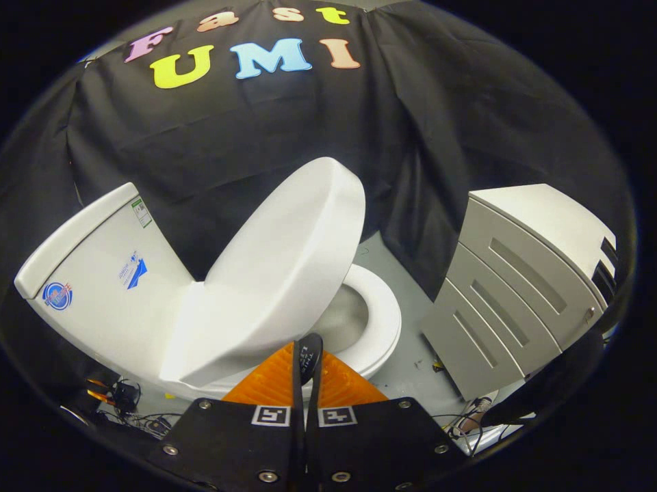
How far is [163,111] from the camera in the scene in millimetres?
620

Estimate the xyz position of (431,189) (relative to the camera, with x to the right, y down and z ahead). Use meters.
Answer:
(0.524, -0.329, 1.022)

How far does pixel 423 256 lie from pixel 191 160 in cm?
123.5

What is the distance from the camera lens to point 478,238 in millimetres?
352

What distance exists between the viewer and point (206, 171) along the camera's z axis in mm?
861

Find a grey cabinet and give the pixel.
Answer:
(514, 288)

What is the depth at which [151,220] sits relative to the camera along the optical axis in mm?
386

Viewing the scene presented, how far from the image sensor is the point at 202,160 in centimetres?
82.9

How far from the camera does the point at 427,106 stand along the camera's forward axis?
80.5 cm

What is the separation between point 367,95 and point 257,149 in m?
0.701

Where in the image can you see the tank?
[98, 266]

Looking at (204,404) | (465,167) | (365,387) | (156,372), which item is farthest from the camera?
(465,167)

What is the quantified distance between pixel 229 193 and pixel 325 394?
1.056 meters

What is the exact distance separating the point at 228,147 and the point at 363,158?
69.9 cm

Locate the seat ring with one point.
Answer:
[382,321]

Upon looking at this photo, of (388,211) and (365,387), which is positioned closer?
(365,387)

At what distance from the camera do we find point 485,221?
12.67 inches

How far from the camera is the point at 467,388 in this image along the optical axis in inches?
15.20

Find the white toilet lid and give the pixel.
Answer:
[276,273]

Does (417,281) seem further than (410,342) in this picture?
Yes

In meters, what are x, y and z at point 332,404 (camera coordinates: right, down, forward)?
(0.004, 0.078, 0.074)
